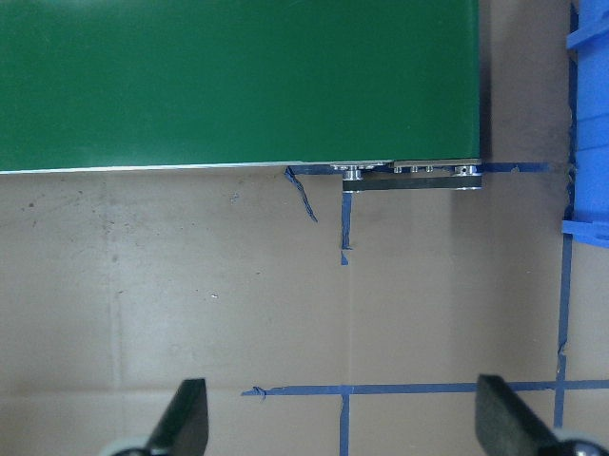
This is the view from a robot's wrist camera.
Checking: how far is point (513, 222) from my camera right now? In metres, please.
0.468
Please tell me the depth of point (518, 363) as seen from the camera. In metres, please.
0.484
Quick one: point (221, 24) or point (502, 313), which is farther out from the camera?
point (502, 313)
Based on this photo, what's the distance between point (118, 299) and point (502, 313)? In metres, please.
0.413
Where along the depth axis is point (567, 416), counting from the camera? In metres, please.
0.491
